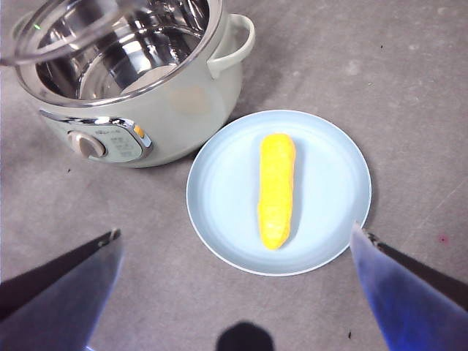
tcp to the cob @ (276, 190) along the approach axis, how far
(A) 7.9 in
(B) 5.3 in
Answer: A
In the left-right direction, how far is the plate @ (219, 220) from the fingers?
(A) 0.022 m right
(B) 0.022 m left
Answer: B
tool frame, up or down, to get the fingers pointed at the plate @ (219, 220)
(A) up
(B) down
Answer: B
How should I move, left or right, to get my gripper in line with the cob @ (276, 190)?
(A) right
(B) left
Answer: A
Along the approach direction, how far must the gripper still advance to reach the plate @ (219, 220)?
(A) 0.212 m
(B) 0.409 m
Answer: A
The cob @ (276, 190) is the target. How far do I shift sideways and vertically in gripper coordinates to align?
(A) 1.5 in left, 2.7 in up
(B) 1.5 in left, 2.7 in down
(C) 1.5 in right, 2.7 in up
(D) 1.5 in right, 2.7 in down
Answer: D
